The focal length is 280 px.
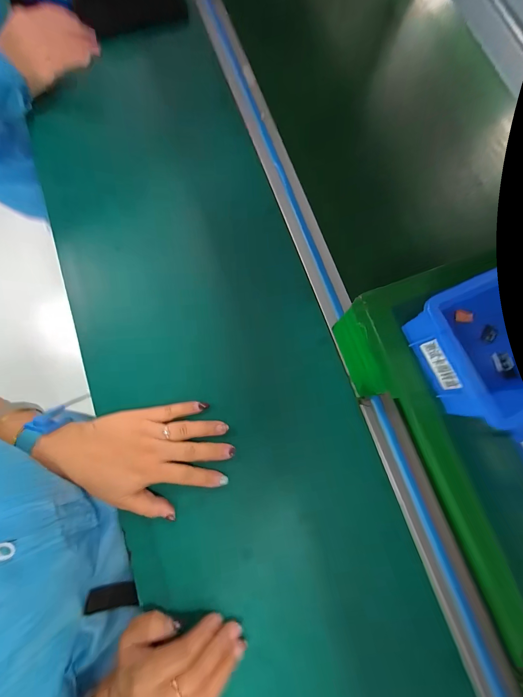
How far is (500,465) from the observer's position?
0.232 meters

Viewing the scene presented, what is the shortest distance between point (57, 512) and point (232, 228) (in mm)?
608

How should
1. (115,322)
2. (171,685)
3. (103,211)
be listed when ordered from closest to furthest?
(171,685) < (103,211) < (115,322)

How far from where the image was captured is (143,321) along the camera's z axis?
831 millimetres

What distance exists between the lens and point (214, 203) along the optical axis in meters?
0.598

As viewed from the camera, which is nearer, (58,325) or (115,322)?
(115,322)

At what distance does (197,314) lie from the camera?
0.854 metres

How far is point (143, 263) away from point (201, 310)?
0.204 meters

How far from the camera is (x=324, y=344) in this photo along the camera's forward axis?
89.1 cm

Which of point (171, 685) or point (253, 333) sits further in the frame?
point (253, 333)

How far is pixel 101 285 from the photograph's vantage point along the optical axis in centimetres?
73.9

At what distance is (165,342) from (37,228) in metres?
1.524

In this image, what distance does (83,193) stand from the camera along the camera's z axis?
21.65 inches

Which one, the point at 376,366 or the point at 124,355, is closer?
the point at 376,366

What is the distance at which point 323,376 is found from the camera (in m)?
0.919

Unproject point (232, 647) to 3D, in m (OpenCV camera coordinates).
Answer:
(-0.029, 0.296, 0.276)

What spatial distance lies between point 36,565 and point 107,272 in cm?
67.5

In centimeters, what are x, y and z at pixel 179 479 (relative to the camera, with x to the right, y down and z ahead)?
(-8.8, 14.0, 30.0)

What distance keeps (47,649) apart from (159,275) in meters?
0.711

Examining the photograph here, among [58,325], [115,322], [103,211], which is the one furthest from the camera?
[58,325]

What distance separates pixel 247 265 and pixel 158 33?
0.434 meters

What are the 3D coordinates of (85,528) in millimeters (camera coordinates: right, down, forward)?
(-165, 169, 262)

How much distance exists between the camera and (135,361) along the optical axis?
870 mm
